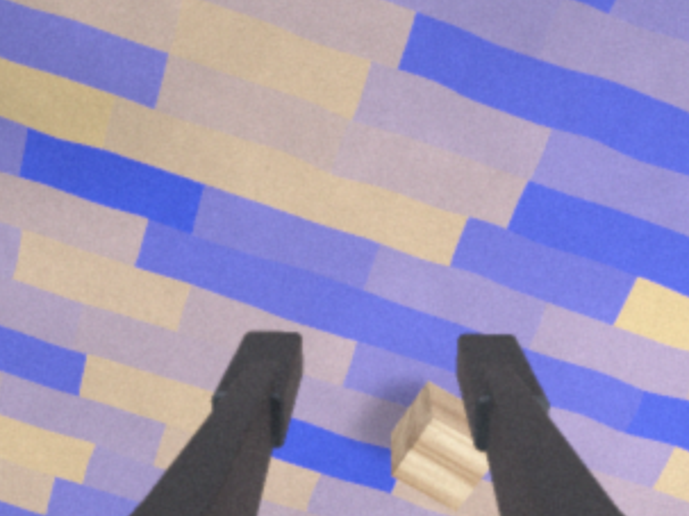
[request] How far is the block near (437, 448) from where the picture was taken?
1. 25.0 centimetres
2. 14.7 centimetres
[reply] 1
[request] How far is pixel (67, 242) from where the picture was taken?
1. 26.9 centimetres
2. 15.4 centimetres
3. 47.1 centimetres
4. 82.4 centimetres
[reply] 1
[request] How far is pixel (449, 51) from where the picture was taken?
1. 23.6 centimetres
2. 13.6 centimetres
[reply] 1
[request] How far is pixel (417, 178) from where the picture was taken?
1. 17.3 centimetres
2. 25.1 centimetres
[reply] 2
